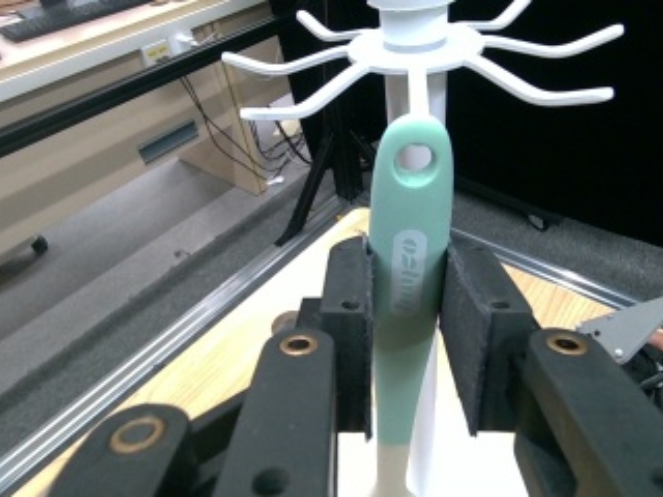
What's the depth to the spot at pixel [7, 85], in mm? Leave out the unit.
1106

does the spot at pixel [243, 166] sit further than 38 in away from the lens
yes

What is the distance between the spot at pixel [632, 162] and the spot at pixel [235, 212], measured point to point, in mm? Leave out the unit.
1371

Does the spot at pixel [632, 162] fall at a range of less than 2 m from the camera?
yes

